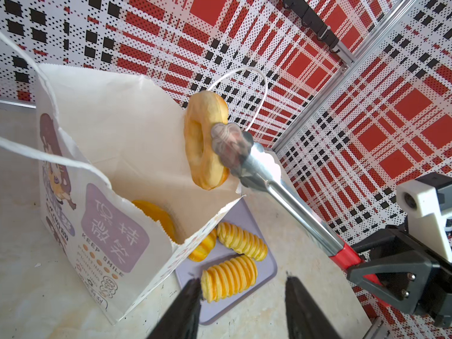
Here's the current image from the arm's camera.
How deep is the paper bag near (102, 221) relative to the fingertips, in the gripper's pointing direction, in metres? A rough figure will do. 0.09 meters
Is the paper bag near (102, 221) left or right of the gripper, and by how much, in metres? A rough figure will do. Left by 0.13 meters
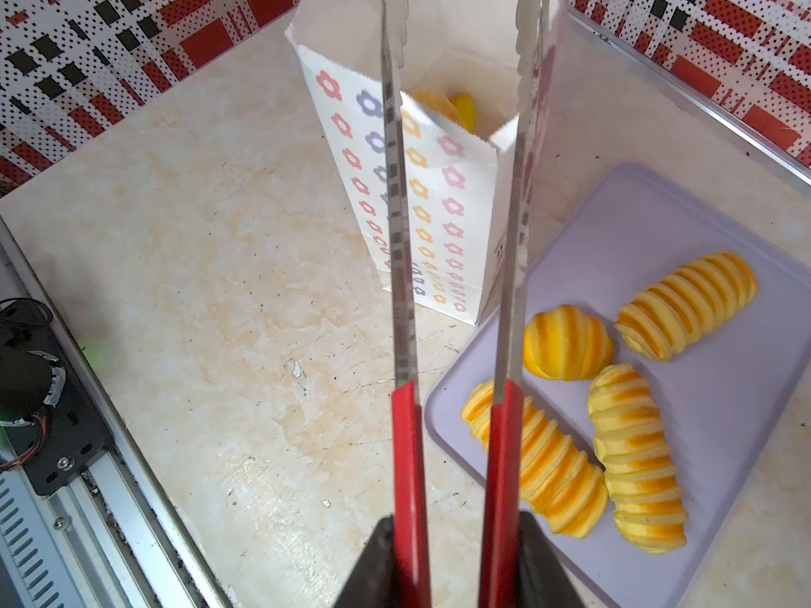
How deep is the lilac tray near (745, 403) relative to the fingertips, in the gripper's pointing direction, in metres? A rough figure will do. 0.25 meters
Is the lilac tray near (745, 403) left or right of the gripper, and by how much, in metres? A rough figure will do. Right by 0.28 meters
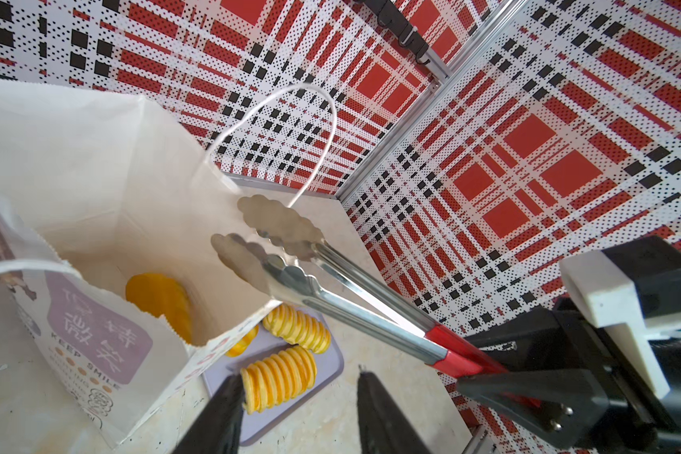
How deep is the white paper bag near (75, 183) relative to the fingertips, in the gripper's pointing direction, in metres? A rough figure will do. 0.20 meters
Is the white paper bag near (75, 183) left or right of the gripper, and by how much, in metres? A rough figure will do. Left by 0.22 meters
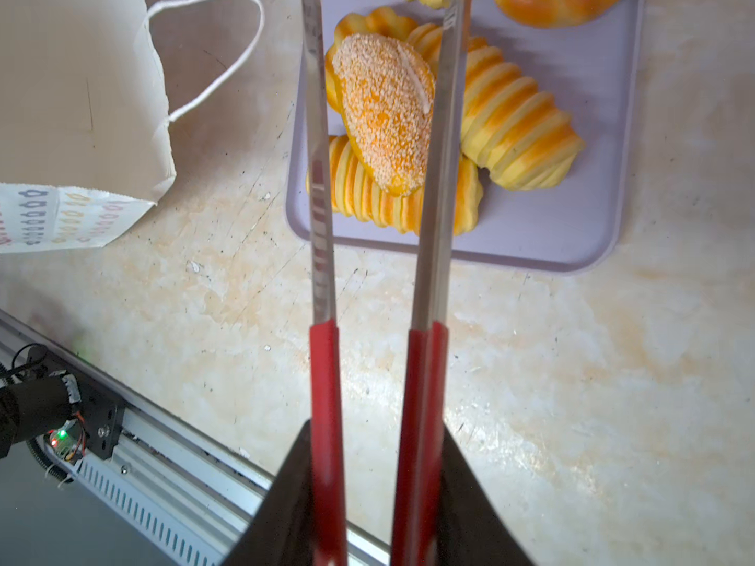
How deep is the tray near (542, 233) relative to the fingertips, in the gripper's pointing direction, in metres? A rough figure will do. 0.17 meters
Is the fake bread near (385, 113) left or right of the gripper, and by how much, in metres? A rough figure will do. Right by 0.01 meters
